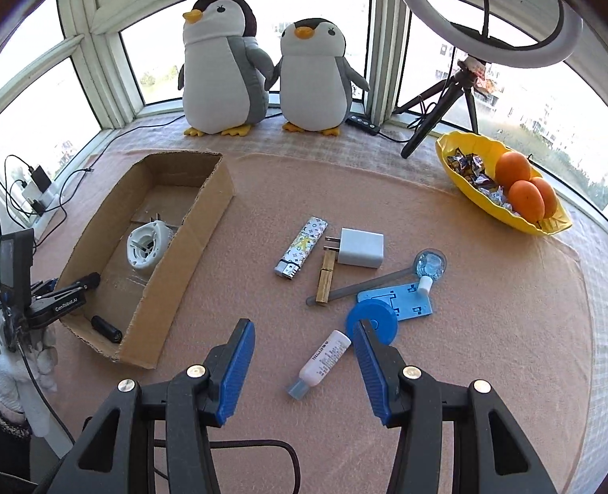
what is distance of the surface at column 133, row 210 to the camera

313 mm

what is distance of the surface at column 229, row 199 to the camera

310 mm

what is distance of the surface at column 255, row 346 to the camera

219 mm

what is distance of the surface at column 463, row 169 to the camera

313 mm

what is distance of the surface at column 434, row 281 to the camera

234 mm

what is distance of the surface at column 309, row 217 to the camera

302 mm

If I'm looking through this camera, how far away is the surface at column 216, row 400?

63 mm

